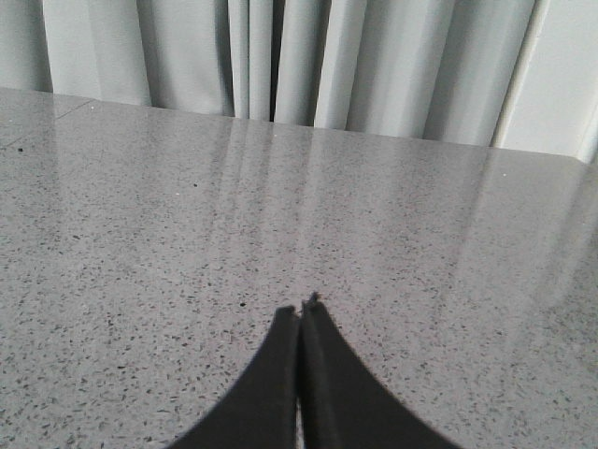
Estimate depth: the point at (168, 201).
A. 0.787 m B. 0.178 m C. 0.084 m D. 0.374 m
D
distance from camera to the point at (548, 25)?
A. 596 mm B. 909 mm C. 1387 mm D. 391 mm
A
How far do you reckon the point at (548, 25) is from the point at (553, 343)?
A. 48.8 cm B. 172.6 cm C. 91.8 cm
A
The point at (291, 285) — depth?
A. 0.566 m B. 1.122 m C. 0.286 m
C
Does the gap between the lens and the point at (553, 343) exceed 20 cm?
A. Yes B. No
A
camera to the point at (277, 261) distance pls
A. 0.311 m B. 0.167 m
A
